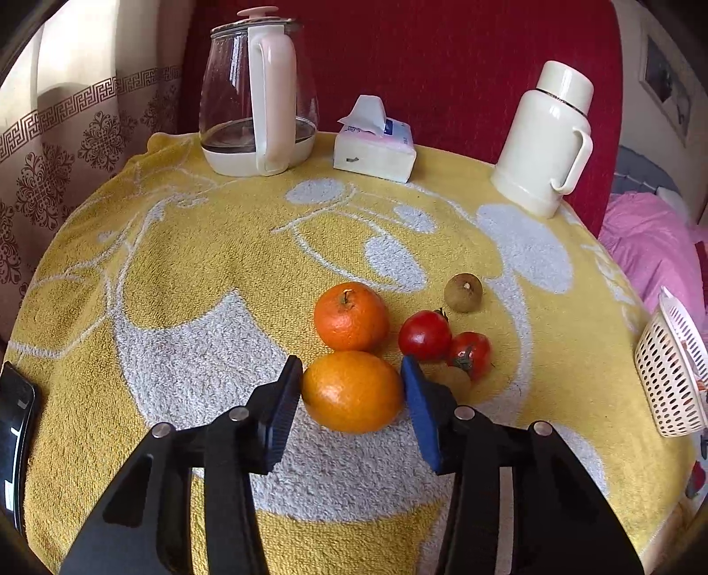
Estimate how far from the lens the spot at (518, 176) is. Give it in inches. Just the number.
12.4

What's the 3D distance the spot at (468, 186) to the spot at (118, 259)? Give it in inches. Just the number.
15.9

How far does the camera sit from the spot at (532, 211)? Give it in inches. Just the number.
12.7

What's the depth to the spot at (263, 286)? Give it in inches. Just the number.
6.7

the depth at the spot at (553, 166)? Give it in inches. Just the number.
10.5

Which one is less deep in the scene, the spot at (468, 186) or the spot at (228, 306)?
spot at (228, 306)

